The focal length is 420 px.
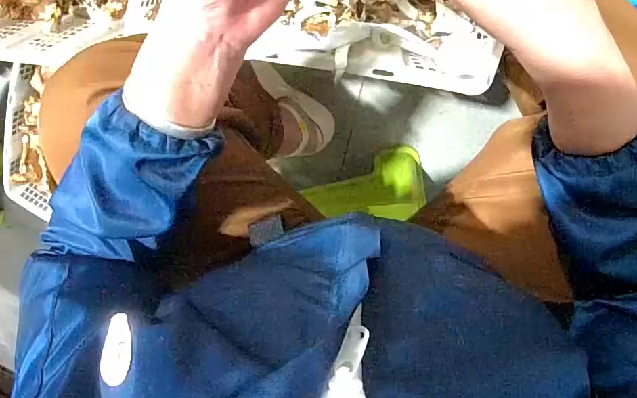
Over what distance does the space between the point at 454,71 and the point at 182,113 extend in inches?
11.39

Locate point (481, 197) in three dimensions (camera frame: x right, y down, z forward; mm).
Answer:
(156, -3, 380)

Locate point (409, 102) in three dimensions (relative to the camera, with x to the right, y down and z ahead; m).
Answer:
(0.167, -0.184, 0.758)

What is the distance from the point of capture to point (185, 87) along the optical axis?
0.231 m

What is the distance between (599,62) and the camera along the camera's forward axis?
0.152 m

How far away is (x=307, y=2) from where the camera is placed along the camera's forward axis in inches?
16.13

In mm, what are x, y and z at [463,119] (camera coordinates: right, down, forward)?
(284, -161, 779)

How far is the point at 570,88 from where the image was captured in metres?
0.163

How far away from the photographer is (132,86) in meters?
0.234

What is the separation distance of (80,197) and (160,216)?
62 mm

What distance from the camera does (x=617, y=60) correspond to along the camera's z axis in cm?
15.6

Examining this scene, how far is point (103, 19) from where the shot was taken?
1.767ft

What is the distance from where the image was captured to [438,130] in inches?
31.10

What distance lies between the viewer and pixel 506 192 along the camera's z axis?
35.4 cm
